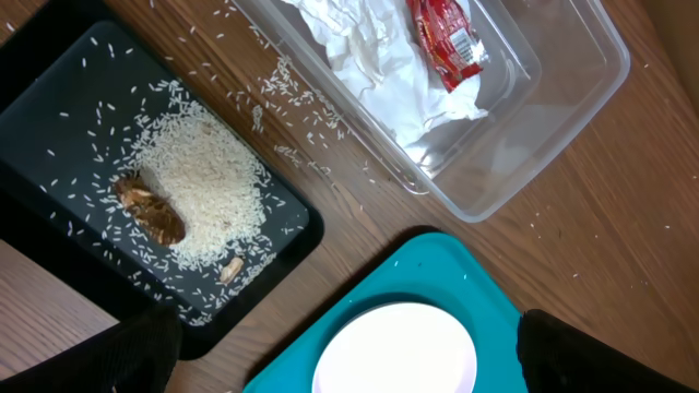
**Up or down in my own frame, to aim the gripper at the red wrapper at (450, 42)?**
Up

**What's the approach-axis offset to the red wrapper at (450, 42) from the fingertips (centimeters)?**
~27.3 cm

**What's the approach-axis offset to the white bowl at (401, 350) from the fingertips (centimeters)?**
~20.8 cm

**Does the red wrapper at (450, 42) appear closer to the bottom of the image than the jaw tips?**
No

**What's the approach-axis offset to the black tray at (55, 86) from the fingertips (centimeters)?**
~22.0 cm

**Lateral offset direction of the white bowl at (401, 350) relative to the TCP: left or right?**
Right

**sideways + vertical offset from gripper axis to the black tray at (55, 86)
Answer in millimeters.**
Left by 238 mm and up by 29 mm

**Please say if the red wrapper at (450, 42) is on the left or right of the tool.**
Right

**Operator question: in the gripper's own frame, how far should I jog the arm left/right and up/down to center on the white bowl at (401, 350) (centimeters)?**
Right by 5.5 cm and down by 25.3 cm

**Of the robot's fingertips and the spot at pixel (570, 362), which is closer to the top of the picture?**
The robot's fingertips

